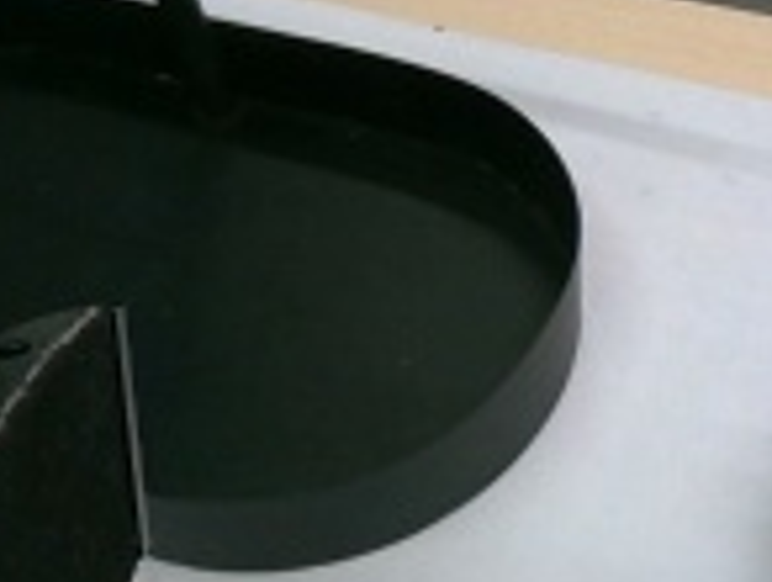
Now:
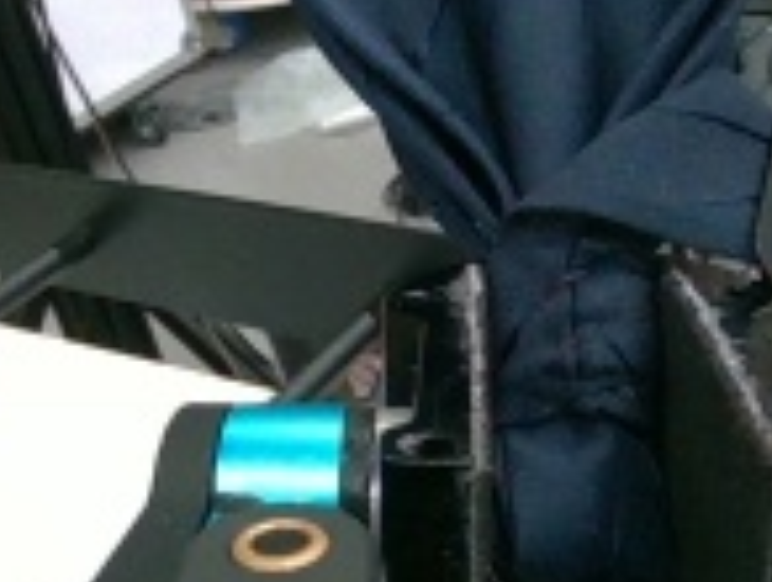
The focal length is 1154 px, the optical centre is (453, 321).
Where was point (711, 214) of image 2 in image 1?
out of view
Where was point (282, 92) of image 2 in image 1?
out of view
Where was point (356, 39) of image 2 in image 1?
moved
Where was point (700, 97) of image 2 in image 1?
moved
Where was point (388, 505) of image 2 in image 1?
on the gripper
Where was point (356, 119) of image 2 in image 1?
out of view
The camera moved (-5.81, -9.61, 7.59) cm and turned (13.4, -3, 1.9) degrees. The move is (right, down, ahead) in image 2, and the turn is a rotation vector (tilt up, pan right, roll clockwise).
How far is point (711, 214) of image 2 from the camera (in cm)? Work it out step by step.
In image 1: out of view, so can't triangulate
Estimated depth ~ 10.3 cm
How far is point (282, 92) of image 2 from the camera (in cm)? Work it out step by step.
In image 1: out of view, so can't triangulate
Estimated depth ~ 237.9 cm
